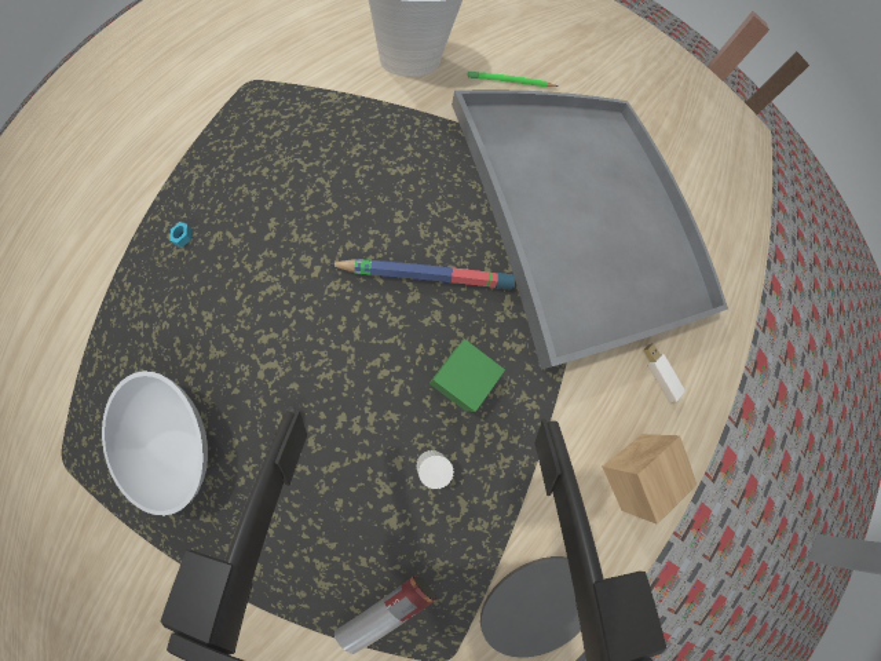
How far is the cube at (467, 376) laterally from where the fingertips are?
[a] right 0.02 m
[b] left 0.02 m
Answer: [a] right 0.02 m
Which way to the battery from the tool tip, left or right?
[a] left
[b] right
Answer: [a] left
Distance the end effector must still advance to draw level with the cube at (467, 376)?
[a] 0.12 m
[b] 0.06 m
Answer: [b] 0.06 m
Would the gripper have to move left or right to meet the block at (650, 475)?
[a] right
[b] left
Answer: [a] right
